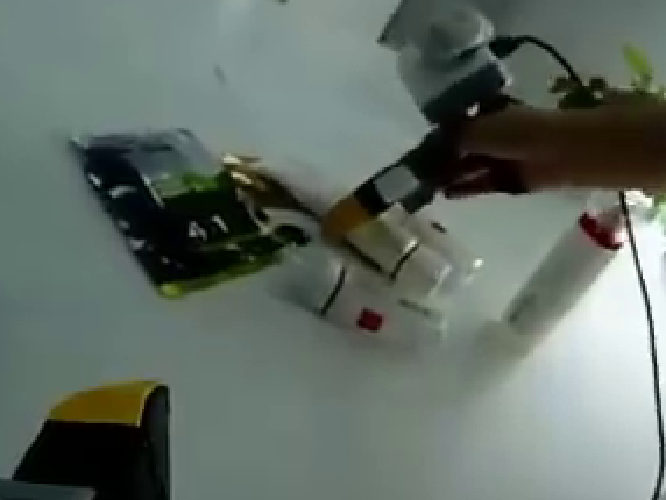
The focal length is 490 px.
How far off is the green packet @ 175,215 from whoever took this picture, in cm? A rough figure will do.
The distance between the lens and the green packet @ 175,215 is 34 centimeters.
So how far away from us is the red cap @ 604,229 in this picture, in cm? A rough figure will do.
From the lens, the red cap @ 604,229 is about 35 centimeters away.
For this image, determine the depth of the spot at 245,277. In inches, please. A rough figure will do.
The spot at 245,277 lies at roughly 13 inches from the camera.
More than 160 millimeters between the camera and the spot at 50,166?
Yes.
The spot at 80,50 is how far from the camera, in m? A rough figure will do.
The spot at 80,50 sits 0.44 meters from the camera.
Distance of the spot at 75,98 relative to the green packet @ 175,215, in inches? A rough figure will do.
The estimated distance from the spot at 75,98 to the green packet @ 175,215 is 6 inches.
